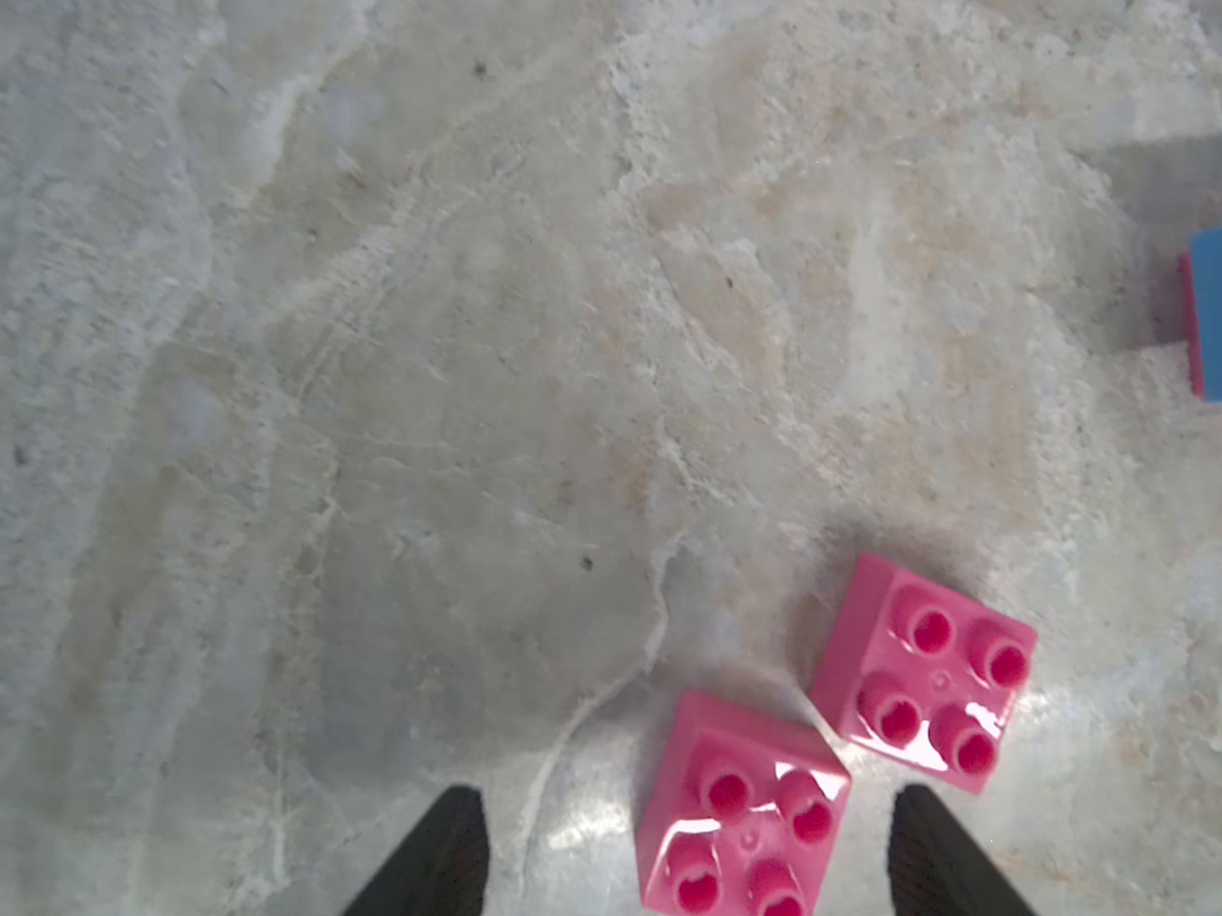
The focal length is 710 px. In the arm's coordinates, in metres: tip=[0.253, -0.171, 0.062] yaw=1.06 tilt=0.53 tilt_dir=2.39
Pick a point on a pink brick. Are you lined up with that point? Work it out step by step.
Pink brick: at (737, 831)
Where the gripper would land: (656, 680)
Gap right in the image ≈ 0.013 m
Gap up in the image ≈ -0.019 m
Image right, in the arm's axes = (cos(yaw), sin(yaw)) = (cos(1.06), sin(1.06)) = (0.489, 0.872)
Image up, in the arm's axes = (-sin(yaw), cos(yaw)) = (-0.872, 0.489)
Move = gap right × image right + gap up × image up = 0.013 × (0.489, 0.872) + (-0.019) × (-0.872, 0.489) = (0.023, 0.002) m
Goal = tip + move = (0.253, -0.171) + (0.023, 0.002) = (0.276, -0.169) m
Distance to move = √(0.023² + 0.002²) = 0.023 m
Lined up (within 0.02 m)? 0.023 ≥ 0.02, so no
